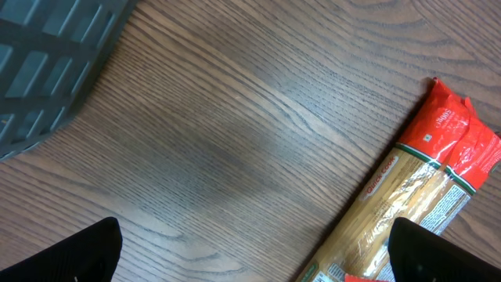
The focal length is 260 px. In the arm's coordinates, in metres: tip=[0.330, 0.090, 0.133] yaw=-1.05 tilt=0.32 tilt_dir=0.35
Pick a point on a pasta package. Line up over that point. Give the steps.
Pasta package: pixel (441, 160)
Where the gripper would land: (242, 157)
Gap right in the image ≈ 0.165 m
Gap up in the image ≈ 0.004 m
Image right, in the arm's axes = (cos(yaw), sin(yaw)) = (cos(-1.05), sin(-1.05)) = (0.498, -0.867)
Image up, in the arm's axes = (-sin(yaw), cos(yaw)) = (0.867, 0.498)
Move = gap right × image right + gap up × image up = 0.165 × (0.498, -0.867) + 0.004 × (0.867, 0.498) = (0.086, -0.141) m
Target = tip + move = (0.330, 0.090) + (0.086, -0.141) = (0.416, -0.051) m
Length of the move = √(0.086² + (-0.141)²) = 0.165 m
Lined up before moving (within 0.02 m)? 0.165 ≥ 0.02, so no
